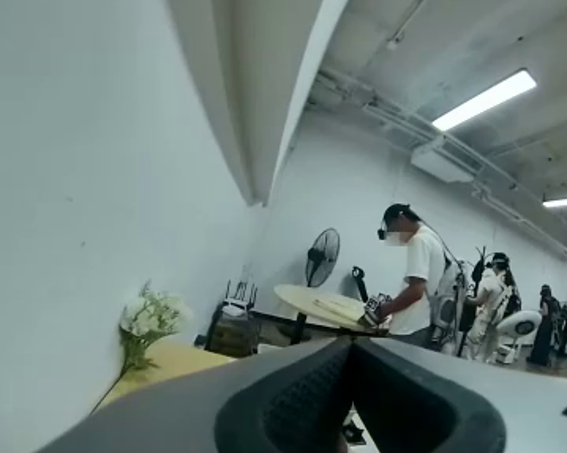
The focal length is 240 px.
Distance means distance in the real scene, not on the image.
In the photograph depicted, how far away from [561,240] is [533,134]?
10.636ft

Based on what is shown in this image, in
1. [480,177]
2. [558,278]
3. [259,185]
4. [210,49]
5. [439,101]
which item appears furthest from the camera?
[558,278]

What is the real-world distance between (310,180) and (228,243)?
1886mm

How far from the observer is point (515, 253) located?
333.7 cm

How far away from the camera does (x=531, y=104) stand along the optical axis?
1.591 meters

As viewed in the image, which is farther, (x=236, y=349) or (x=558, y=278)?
(x=558, y=278)

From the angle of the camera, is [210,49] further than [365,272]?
No

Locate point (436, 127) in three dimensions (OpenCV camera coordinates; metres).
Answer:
(1.647, -1.133, 2.161)

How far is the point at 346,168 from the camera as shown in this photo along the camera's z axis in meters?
3.290

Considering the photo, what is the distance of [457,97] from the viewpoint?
2.036 m

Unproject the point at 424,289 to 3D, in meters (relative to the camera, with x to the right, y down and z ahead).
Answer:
(0.679, 0.322, 1.018)

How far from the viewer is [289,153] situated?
128.64 inches

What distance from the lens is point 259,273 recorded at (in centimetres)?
315.7

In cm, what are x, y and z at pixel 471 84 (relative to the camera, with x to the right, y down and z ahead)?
(188.5, -154.2, 177.0)

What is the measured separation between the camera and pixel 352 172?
328.8 cm

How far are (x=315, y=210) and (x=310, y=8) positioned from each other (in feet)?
9.714

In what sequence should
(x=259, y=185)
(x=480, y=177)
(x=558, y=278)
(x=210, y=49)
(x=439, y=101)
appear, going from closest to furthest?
1. (x=210, y=49)
2. (x=259, y=185)
3. (x=439, y=101)
4. (x=480, y=177)
5. (x=558, y=278)

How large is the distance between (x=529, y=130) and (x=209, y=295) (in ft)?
13.163

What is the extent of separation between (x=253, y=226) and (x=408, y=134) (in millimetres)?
2688

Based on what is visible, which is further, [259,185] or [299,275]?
[299,275]

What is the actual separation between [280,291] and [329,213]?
5.705 ft

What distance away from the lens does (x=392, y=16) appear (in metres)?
1.424

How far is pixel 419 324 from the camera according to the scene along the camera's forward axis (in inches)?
40.45
